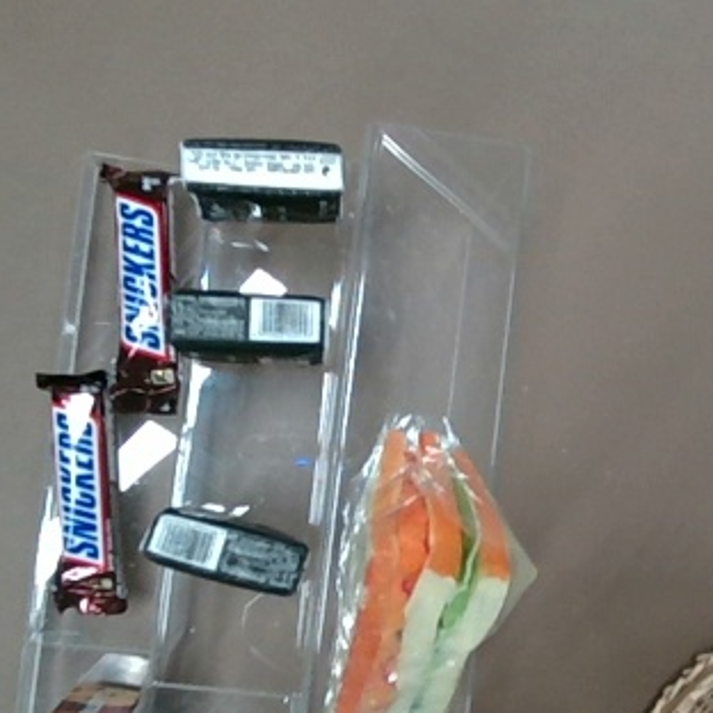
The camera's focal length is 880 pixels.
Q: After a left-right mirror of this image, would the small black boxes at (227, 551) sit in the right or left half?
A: right
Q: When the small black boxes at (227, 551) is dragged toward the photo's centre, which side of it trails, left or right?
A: left
